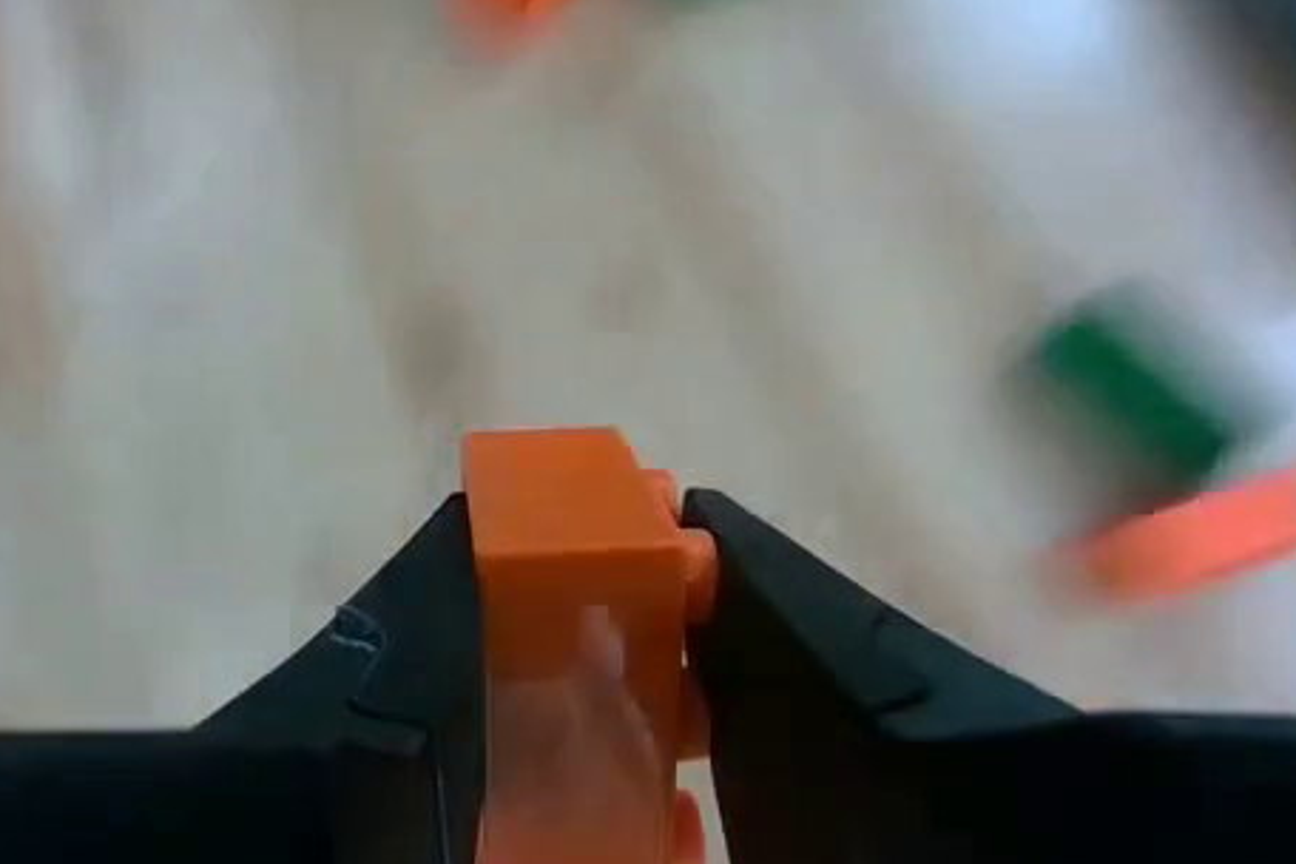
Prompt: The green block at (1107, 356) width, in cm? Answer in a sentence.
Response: Measured across, the green block at (1107, 356) comes to 3.3 centimeters.

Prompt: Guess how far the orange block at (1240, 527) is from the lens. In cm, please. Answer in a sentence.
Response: The depth at the orange block at (1240, 527) is 26.3 centimeters.

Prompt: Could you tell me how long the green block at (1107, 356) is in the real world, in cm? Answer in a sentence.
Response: Judging from the image, the green block at (1107, 356) is about 6.2 centimeters long.

